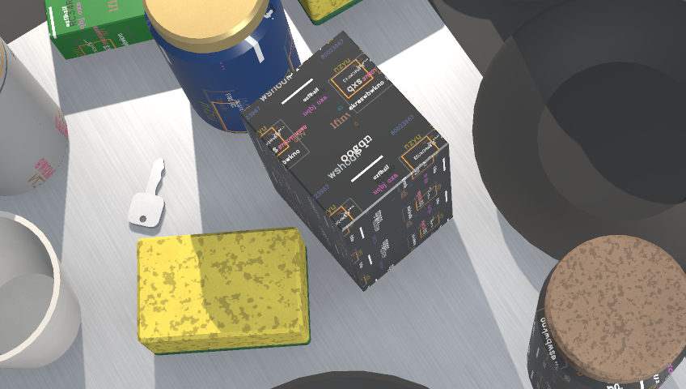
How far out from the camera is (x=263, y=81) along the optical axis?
0.685m

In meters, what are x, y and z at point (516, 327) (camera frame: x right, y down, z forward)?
(0.092, 0.070, 0.699)

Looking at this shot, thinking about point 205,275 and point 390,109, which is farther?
point 205,275

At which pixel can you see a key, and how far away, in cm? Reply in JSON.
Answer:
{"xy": [149, 201], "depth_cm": 73.6}

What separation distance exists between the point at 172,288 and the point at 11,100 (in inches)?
4.97

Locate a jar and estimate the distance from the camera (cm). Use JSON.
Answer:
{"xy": [609, 318], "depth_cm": 55.2}

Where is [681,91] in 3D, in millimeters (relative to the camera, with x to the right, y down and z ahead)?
(187, -57, 725)

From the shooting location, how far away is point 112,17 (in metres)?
0.741

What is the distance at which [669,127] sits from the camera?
28.32 inches

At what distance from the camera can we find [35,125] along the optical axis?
2.295ft

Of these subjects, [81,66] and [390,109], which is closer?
[390,109]

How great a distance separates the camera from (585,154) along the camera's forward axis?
71.9 centimetres

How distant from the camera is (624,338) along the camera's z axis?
1.800ft

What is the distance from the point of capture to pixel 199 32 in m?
0.628

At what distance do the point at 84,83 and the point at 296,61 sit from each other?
0.133m

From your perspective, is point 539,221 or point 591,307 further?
point 539,221

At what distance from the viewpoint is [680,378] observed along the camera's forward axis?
2.240 ft

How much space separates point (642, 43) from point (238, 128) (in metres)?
0.230

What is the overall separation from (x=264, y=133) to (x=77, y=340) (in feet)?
0.613
